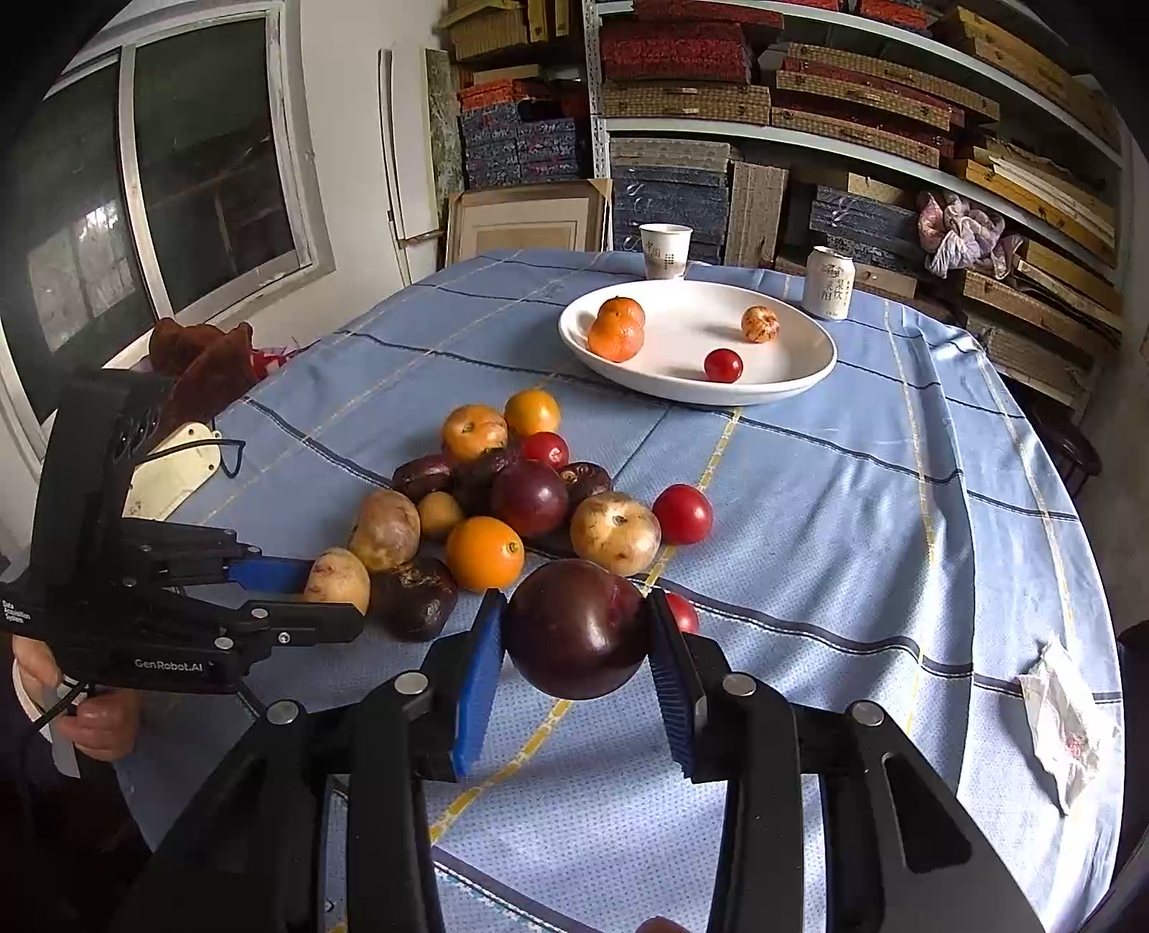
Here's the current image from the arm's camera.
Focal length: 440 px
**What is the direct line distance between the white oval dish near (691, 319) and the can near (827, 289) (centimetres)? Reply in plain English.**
Measured in 3D, the distance from the white oval dish near (691, 319) to the can near (827, 289) is 19.7cm.

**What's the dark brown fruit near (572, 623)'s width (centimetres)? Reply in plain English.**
The dark brown fruit near (572, 623) is roughly 3.8cm across.

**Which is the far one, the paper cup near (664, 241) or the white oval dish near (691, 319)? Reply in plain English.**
Given the paper cup near (664, 241) and the white oval dish near (691, 319), the farther one from the lens is the paper cup.

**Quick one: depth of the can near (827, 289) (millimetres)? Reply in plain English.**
From the lens, the can near (827, 289) is about 446mm away.

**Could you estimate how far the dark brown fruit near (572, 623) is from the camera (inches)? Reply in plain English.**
The distance between the lens and the dark brown fruit near (572, 623) is 4.0in.

